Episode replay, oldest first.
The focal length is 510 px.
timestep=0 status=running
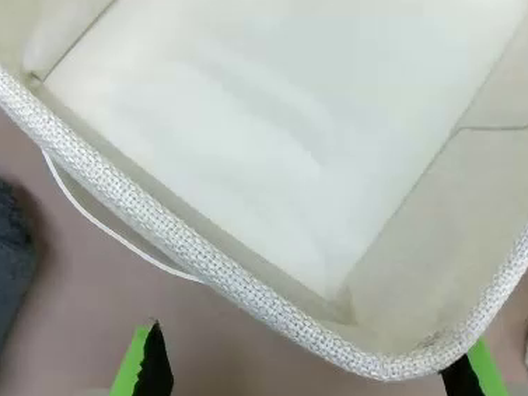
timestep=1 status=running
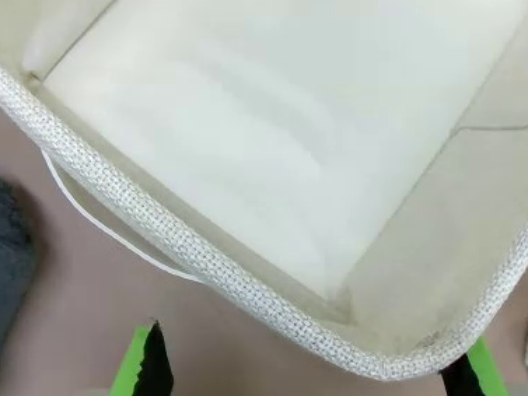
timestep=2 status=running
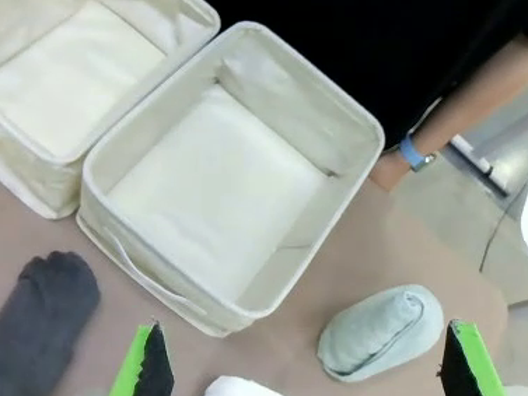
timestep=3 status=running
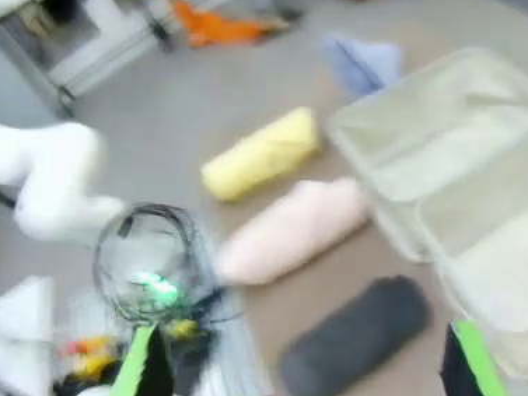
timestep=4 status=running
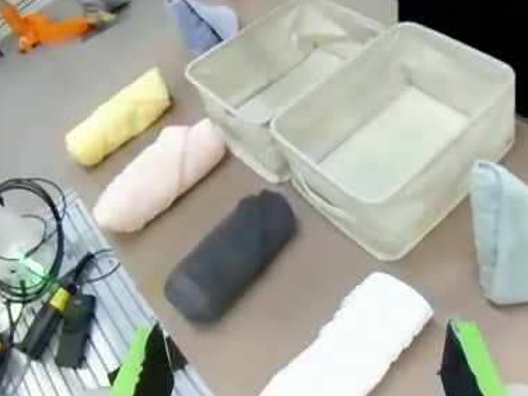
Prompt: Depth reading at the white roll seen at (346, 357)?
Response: Somewhere near 52.5 centimeters.

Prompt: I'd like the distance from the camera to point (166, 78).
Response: I'd say 106.0 centimeters.

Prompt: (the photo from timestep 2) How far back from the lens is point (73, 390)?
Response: The camera is 47.9 centimeters from point (73, 390).

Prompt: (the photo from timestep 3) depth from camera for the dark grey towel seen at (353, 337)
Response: About 58.8 centimeters from the camera.

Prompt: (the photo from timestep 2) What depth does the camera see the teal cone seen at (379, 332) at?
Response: About 46.1 centimeters from the camera.

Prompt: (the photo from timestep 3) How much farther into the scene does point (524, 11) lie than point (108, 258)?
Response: It's 135.5 centimeters farther away.

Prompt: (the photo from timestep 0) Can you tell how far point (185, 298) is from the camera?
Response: 24.8 centimeters, roughly.

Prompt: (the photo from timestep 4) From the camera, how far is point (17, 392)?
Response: I'd say 89.0 centimeters.

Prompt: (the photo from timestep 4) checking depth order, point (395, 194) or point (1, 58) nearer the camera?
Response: Point (395, 194), by the look of it.

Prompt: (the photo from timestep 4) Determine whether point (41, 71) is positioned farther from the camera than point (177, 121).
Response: Yes

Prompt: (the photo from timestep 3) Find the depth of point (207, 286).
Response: 106.0 centimeters, roughly.

